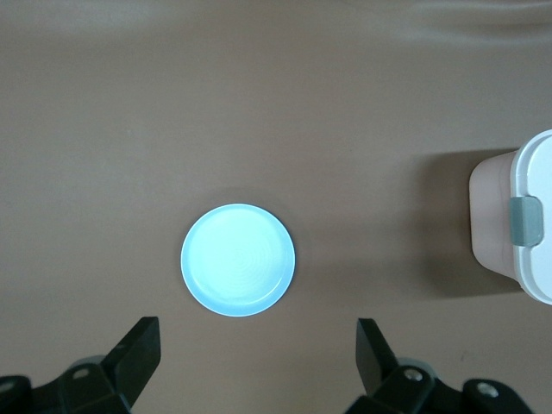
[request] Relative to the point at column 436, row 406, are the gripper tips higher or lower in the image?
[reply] higher
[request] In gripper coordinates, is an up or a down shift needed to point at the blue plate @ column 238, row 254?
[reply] down
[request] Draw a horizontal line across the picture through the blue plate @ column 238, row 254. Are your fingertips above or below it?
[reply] below
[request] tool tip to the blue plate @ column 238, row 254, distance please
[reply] 399 mm
